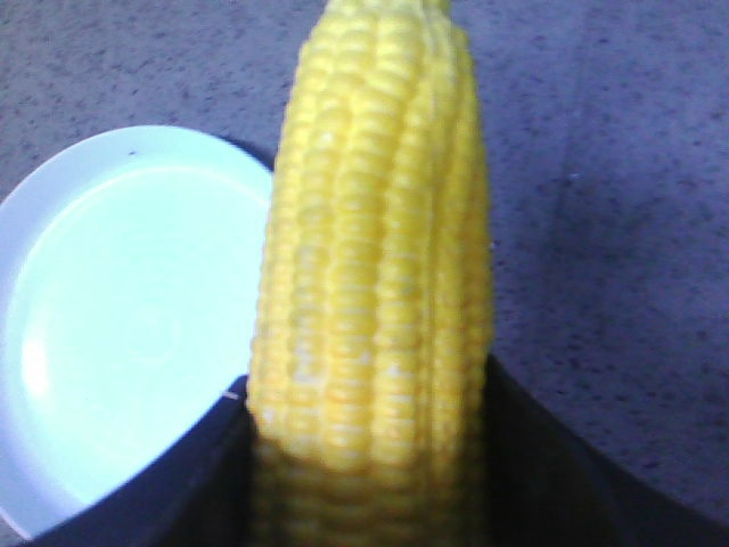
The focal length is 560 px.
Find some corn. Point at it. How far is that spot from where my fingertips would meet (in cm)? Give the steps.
Where the fingertips would meet: at (375, 414), depth ≈ 11.7 cm
Corn: at (373, 336), depth ≈ 8.7 cm
Ahead = object depth − fingertip depth = 8.7 − 11.7 = -3.0 cm
Right of the fingertips ≈ -0.1 cm
Down from the fingertips ≈ -2.0 cm
Total distance = √(ahead² + right² + down²) = √((-3.0)² + (-0.1)² + (-2.0)²) = 3.6 cm
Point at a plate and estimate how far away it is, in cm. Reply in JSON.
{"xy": [132, 234], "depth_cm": 26.0}
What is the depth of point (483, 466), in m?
0.078
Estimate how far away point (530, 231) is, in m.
0.220
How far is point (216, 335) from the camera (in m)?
0.241
